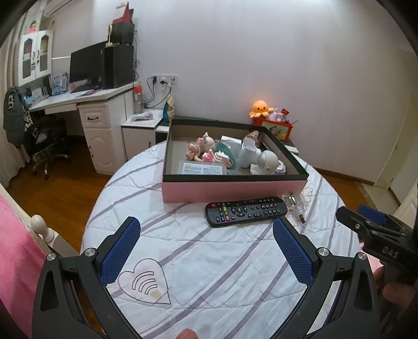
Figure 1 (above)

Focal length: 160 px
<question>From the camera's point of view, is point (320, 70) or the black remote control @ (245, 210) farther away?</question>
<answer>Point (320, 70)</answer>
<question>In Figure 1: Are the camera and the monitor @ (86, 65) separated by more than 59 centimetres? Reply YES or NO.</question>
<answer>YES</answer>
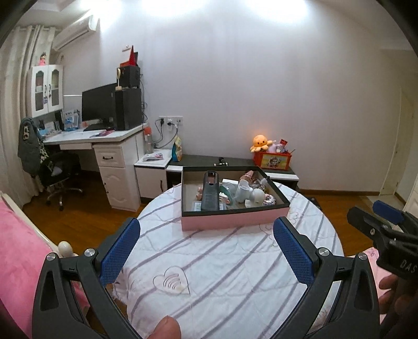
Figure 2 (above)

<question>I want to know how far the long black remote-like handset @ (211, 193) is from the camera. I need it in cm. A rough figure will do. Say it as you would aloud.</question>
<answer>Forty-one centimetres</answer>
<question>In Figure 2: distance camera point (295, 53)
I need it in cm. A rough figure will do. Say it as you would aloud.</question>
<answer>One hundred eight centimetres</answer>
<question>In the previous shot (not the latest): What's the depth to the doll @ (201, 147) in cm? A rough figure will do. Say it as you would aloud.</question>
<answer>Thirty-six centimetres</answer>
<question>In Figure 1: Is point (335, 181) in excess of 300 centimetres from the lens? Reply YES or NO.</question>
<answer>NO</answer>
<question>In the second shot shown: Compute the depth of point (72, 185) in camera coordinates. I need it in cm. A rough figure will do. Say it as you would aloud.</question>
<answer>One hundred fifty-three centimetres</answer>
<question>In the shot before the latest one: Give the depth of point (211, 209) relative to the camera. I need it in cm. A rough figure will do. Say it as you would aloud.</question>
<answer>Twenty-five centimetres</answer>
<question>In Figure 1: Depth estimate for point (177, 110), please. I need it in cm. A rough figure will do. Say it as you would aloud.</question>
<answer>One hundred forty-two centimetres</answer>
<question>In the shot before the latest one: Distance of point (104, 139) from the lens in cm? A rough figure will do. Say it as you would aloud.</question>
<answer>One hundred four centimetres</answer>
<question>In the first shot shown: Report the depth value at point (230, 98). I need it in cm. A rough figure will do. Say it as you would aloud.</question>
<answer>One hundred thirty-two centimetres</answer>
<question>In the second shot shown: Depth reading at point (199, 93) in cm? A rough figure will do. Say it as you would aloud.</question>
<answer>One hundred thirty-eight centimetres</answer>
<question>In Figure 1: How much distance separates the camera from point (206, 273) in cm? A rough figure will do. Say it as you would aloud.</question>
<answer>Seventeen centimetres</answer>
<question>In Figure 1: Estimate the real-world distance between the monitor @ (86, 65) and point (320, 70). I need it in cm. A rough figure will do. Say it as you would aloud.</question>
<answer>Two hundred twenty-three centimetres</answer>
